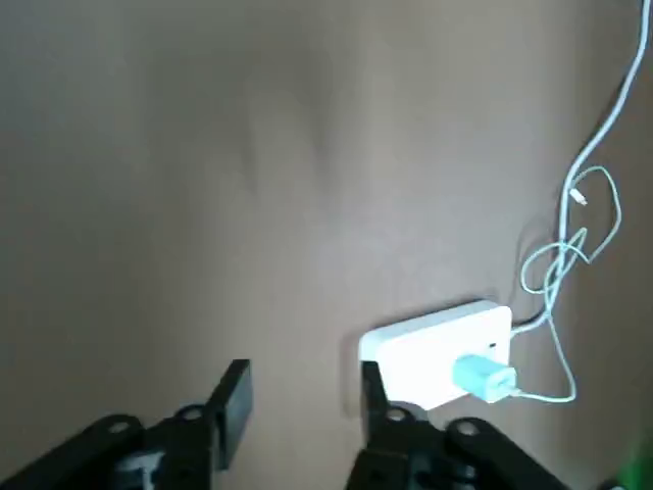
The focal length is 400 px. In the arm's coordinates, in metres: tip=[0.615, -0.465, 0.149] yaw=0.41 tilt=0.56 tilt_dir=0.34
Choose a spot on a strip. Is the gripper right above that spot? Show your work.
Strip: at (435, 345)
Spot straight below the gripper: (206, 291)
Offset right in the picture ≈ 0.203 m
Offset up in the picture ≈ -0.074 m
Picture right, in the arm's axes = (cos(yaw), sin(yaw)) = (cos(0.41), sin(0.41)) = (0.917, 0.399)
Picture up, in the arm's axes = (-sin(yaw), cos(yaw)) = (-0.399, 0.917)
Move = offset right * picture right + offset up * picture up = 0.203 * (0.917, 0.399) + (-0.074) * (-0.399, 0.917) = (0.216, 0.013) m
New position = tip + move = (0.615, -0.465) + (0.216, 0.013) = (0.831, -0.452) m
Length of the move = sqrt(0.216^2 + 0.013^2) = 0.216 m
Lined up (within 0.02 m)? 0.216 >= 0.02, so no
